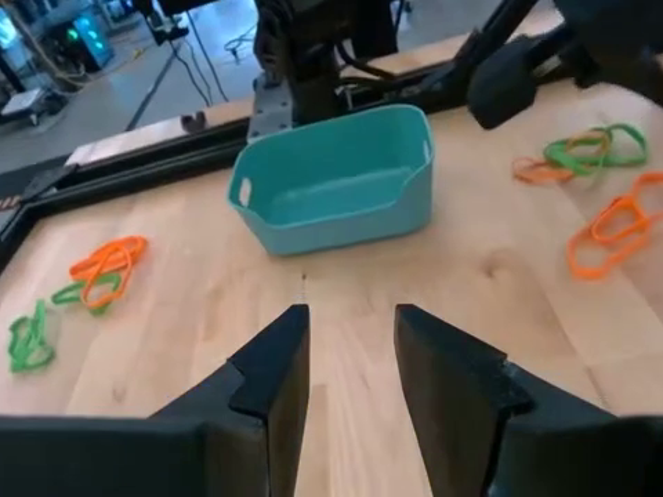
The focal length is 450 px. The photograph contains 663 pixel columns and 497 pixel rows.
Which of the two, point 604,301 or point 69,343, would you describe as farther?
point 69,343

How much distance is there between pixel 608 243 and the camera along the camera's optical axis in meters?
0.288

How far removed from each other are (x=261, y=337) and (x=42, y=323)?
14.83 inches

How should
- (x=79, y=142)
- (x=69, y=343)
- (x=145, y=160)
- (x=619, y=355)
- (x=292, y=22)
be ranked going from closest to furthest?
(x=619, y=355)
(x=69, y=343)
(x=292, y=22)
(x=145, y=160)
(x=79, y=142)

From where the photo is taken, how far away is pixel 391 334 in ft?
0.921

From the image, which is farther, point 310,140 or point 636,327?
point 310,140

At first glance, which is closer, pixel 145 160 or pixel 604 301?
pixel 604 301

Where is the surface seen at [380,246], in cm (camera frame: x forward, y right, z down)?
(33.9, 3.6, -0.2)

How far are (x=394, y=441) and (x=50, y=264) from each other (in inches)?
15.37

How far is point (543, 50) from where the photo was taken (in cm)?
25.2

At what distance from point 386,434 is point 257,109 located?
40.2 centimetres

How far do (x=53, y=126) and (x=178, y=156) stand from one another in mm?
3630

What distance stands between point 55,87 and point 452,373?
464.0 cm

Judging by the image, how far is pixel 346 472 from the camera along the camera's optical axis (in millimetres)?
228

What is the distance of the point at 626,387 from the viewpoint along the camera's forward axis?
0.224 meters

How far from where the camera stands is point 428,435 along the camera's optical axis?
0.090 m

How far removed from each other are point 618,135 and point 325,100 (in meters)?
0.255

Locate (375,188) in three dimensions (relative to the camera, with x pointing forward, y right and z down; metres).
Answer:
(0.385, 0.037, -0.051)

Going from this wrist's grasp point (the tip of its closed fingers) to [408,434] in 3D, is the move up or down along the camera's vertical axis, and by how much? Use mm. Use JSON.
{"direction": "down", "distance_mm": 77}

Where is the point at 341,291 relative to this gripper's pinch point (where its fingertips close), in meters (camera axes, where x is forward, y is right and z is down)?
(0.207, 0.001, 0.011)

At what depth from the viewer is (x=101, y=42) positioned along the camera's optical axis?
13.346ft

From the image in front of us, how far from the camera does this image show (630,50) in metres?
0.223

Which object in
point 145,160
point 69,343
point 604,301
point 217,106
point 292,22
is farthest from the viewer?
point 217,106

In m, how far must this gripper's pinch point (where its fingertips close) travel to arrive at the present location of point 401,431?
0.151

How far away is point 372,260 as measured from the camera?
0.332m

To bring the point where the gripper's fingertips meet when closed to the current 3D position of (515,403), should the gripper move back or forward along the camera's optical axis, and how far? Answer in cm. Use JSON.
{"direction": "back", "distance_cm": 4.8}

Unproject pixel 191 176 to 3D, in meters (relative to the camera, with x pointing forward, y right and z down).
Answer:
(0.491, -0.156, -0.080)
